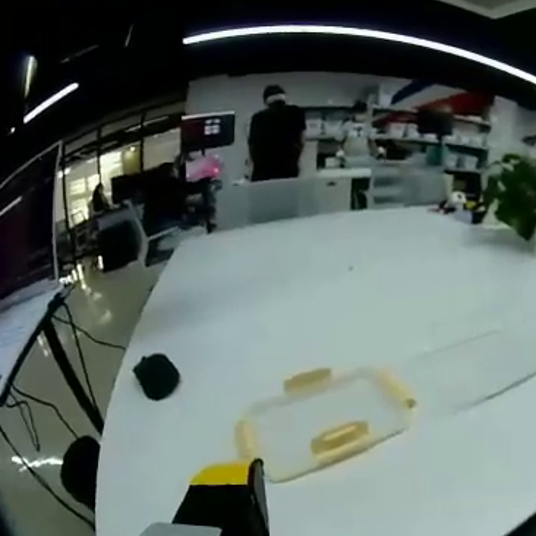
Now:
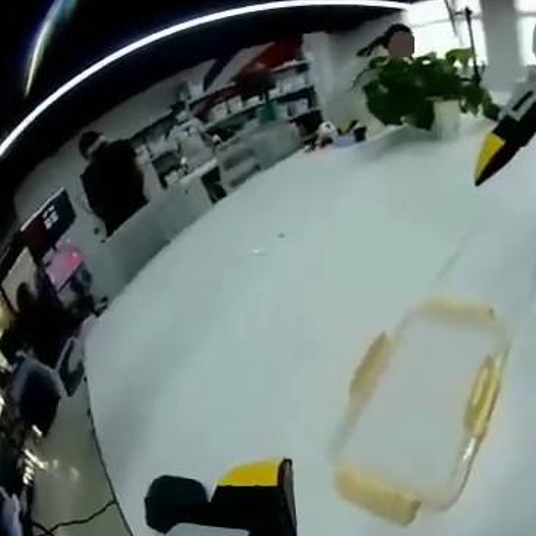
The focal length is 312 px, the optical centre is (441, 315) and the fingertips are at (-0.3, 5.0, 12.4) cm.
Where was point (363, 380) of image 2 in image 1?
[299, 387]
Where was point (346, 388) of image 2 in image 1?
[283, 383]
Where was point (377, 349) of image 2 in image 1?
[319, 375]
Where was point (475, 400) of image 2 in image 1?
[327, 438]
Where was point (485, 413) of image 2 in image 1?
[334, 453]
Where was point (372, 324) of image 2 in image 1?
[340, 362]
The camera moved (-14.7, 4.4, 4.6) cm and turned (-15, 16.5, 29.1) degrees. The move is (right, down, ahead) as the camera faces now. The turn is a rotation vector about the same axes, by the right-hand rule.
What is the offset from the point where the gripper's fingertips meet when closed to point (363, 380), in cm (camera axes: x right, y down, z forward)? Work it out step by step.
Same point in image 1: (299, 387)
Lens distortion: too large to triangulate
Depth by eye ≈ 25.6 cm
Right of the camera ≈ -6.6 cm
Down from the camera ≈ 5.5 cm
From the fingertips = (right, down, depth) - fingertips = (-6.6, 5.5, 25.6) - (-0.3, 5.0, 12.4) = (-6.3, 0.5, 13.2) cm
Between the fingers? no
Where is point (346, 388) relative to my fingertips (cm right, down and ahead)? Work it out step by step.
Same point in image 1: (283, 383)
Lens distortion: significant, but it mostly cancels in the depth
Without the rotation = (283, 383) rotated by (15, -16.5, -29.1) degrees = (210, 409)
Disparity in x = 210 - 346 = -136 px
Pixels from centre = 210 - 441 = -231 px
Depth = (focal length · move right - pixels from centre · move ahead) / disparity = (312 · (-14.7) - (-231) · 4.6) / (-136) = (-4586.4 - (-1062.6)) / (-136) = -3523.8 / (-136) = 25.9 cm
Right of the camera ≈ -8.4 cm
Down from the camera ≈ 6.4 cm
From the fingertips = (right, down, depth) - fingertips = (-8.4, 6.4, 25.9) - (-0.3, 5.0, 12.4) = (-8.1, 1.4, 13.5) cm
Between the fingers? no
